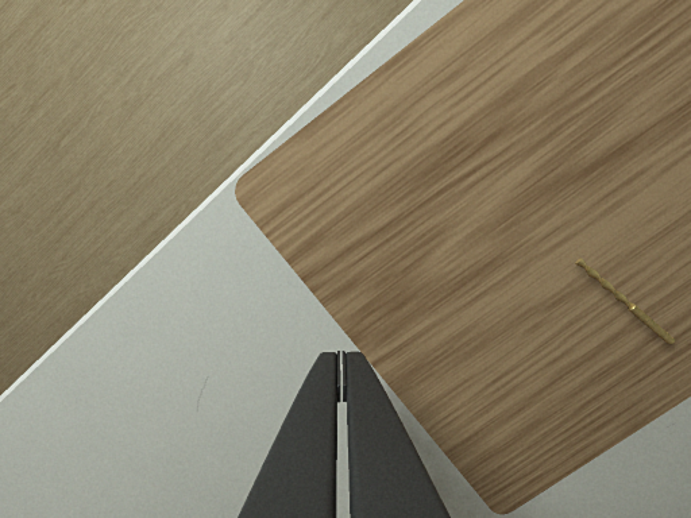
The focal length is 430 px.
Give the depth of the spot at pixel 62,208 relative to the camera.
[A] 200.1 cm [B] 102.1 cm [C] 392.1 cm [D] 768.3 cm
[B] 102.1 cm

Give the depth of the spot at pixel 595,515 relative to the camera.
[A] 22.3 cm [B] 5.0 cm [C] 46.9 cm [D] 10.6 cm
[A] 22.3 cm

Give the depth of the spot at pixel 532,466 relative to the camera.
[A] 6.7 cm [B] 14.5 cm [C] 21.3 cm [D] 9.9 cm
[C] 21.3 cm

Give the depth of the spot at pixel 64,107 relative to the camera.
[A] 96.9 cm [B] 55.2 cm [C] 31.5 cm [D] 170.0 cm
[A] 96.9 cm

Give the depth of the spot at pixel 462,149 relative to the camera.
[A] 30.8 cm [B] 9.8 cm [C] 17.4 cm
[C] 17.4 cm

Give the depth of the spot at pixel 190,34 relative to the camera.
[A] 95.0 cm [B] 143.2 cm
[A] 95.0 cm

